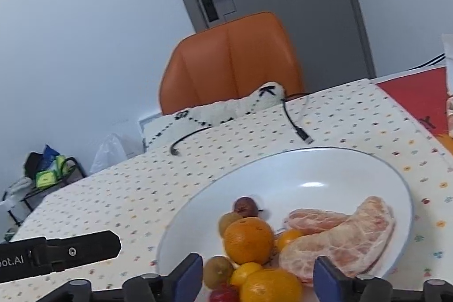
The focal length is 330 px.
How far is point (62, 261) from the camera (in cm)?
16.0
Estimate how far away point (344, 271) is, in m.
0.206
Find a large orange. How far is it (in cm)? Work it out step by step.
Location: (248, 239)
Edges: (223, 241), (273, 240)
Apparent size = √((273 - 223)² + (241 - 240)²) = 50 px
Actual size ≈ 3.9 cm
Distance from the camera = focal length · actual size / apparent size = 330 · 3.9 / 50 = 25.7 cm
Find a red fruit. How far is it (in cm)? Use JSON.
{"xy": [224, 299], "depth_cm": 21.5}
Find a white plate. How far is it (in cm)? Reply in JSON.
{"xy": [324, 177], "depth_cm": 31.2}
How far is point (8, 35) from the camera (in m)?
1.435
